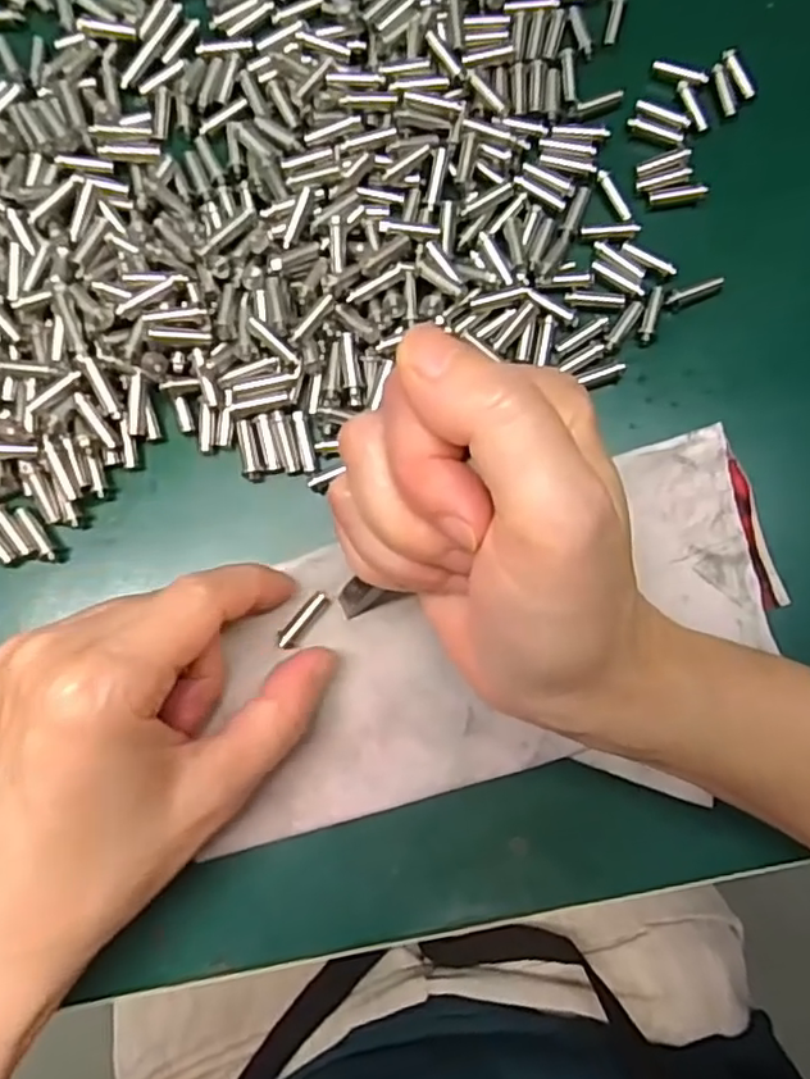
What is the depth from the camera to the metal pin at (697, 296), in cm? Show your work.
Edge pixels: (662, 306), (725, 281)
Real size across the line of sight ~ 2.4 cm
Size in pixels = sqrt((725 - 662)**2 + (306 - 281)**2) = 68 px
Focal length ~ 740 px
Depth = focal length * real size / size in pixels = 740 * 2.4 / 68 = 26.1 cm
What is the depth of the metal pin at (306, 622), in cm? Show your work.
Edge pixels: (326, 593), (279, 648)
Real size across the line of sight ~ 2.3 cm
Size in pixels = sqrt((326 - 279)**2 + (648 - 593)**2) = 72 px
Depth = focal length * real size / size in pixels = 740 * 2.3 / 72 = 23.6 cm
